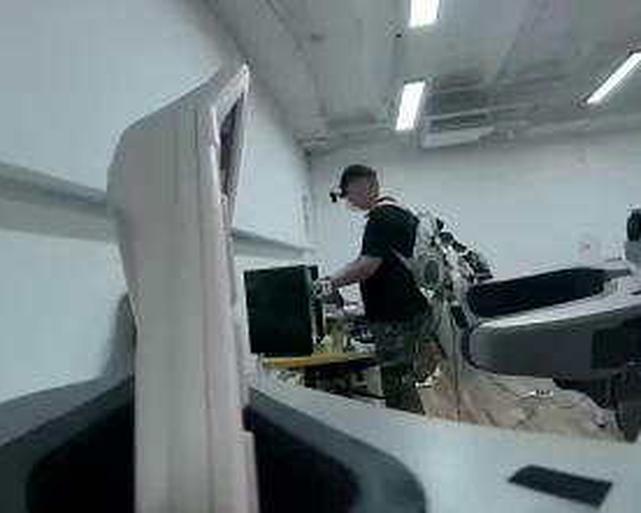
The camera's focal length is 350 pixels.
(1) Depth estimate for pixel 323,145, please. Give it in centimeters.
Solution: From the viewpoint of this photo, pixel 323,145 is 558.0cm away.
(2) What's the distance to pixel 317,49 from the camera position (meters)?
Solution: The camera is separated from pixel 317,49 by 3.298m.
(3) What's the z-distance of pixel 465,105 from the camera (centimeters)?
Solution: The z-distance from the camera to pixel 465,105 is 494.6cm.
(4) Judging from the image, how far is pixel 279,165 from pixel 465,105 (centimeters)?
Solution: Between pixel 279,165 and pixel 465,105, the distance is 299.9cm.
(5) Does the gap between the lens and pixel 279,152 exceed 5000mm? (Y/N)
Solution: N
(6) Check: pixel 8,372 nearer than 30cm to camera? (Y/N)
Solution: N
